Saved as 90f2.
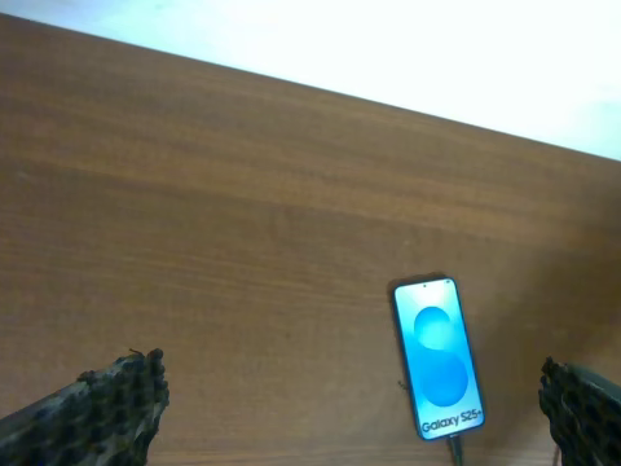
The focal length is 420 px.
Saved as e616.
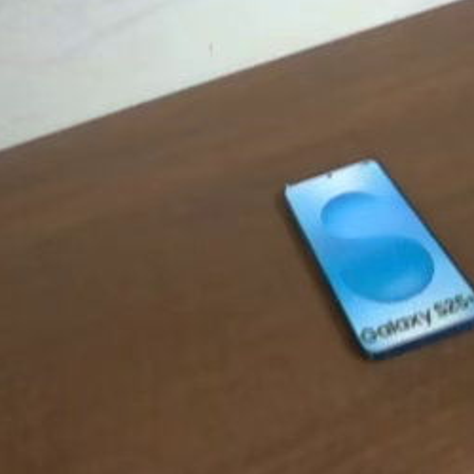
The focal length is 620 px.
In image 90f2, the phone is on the right.
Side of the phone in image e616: right.
